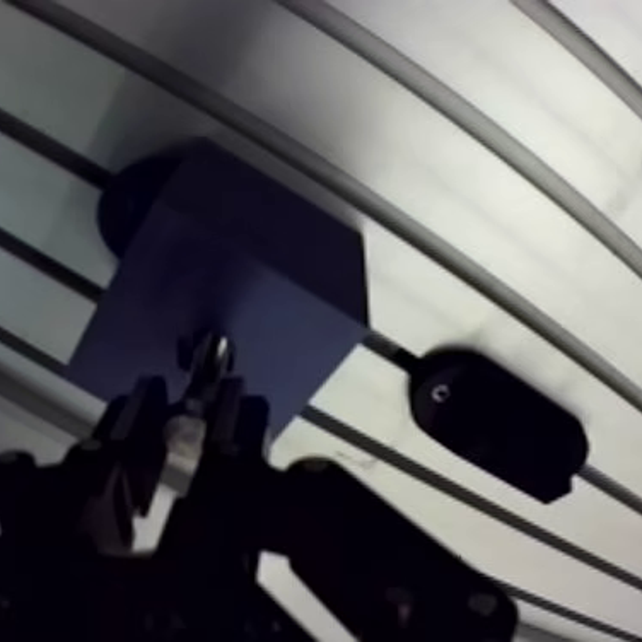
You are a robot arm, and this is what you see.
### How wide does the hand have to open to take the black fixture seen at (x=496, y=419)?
~0.04 m

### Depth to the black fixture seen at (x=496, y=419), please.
~0.29 m

